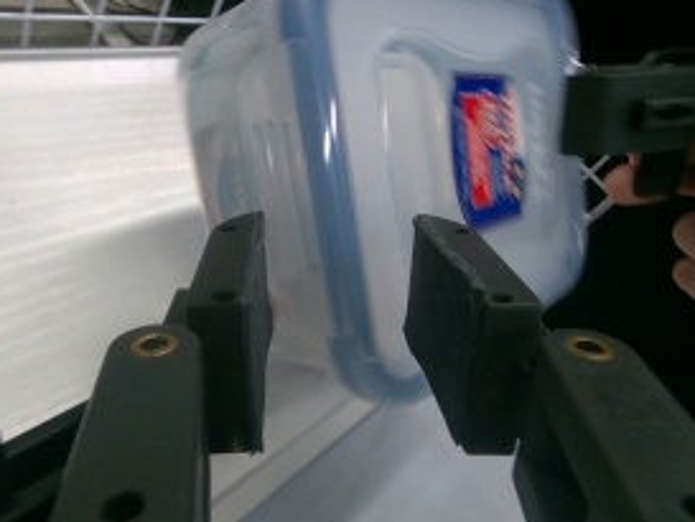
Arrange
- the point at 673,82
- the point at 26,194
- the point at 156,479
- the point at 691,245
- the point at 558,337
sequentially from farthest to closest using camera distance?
1. the point at 26,194
2. the point at 691,245
3. the point at 673,82
4. the point at 558,337
5. the point at 156,479

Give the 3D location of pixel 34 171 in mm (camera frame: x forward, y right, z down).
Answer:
(382, -226, -64)

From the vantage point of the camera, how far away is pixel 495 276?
0.292 ft

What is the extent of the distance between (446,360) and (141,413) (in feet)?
0.170

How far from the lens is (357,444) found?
38.8 cm

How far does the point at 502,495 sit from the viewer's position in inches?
16.76

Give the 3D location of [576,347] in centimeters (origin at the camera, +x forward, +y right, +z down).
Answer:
(7.8, 3.1, 1.2)

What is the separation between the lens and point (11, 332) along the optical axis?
11.91 inches

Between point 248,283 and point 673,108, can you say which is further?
point 673,108

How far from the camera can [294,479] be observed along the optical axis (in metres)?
0.346

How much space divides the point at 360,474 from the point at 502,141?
0.857 ft

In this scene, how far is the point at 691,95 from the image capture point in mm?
168

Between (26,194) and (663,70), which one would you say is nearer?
(663,70)

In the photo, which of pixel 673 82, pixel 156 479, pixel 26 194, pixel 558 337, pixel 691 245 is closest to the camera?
pixel 156 479

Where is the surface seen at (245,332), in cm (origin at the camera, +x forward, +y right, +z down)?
(8.0, -1.5, 1.0)

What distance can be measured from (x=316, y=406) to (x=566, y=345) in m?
0.311

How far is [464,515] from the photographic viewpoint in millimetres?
396

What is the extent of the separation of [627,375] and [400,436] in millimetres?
358

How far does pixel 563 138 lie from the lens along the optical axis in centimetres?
16.9

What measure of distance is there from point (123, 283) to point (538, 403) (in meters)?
0.333

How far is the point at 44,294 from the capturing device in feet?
1.079

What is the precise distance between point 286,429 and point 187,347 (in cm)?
29.3

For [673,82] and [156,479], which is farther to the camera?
[673,82]
